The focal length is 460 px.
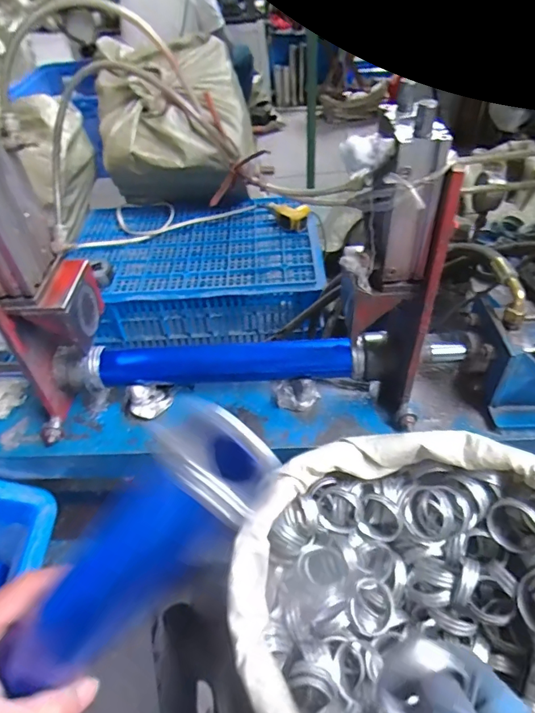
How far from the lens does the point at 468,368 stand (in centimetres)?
58.3

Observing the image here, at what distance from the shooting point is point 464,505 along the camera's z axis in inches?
20.91

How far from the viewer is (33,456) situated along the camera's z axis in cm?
58.5

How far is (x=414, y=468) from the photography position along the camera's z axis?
575mm

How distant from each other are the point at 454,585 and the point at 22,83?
2.73 meters

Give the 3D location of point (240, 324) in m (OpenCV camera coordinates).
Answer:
(-0.063, -0.075, 1.064)

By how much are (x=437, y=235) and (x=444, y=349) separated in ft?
0.71

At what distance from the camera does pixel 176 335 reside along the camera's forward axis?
1.09m

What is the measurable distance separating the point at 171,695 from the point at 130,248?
2.952 feet

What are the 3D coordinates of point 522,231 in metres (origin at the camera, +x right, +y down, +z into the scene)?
(0.510, -0.249, 0.910)

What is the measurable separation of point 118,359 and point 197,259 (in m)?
0.52

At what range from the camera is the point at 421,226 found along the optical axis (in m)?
0.41

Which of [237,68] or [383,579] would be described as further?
[237,68]

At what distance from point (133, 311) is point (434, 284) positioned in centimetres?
75.2

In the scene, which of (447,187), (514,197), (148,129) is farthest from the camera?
(514,197)

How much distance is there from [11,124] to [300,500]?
0.49 m

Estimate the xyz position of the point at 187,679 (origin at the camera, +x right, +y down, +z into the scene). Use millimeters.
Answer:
(-122, 492, 694)

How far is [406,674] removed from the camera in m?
0.28

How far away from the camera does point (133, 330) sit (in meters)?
1.08

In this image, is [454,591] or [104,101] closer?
[454,591]

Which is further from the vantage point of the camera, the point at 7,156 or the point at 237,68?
the point at 237,68

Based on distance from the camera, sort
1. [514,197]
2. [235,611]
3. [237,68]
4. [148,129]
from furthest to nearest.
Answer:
[237,68]
[514,197]
[148,129]
[235,611]

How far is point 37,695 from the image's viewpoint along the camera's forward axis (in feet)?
0.84
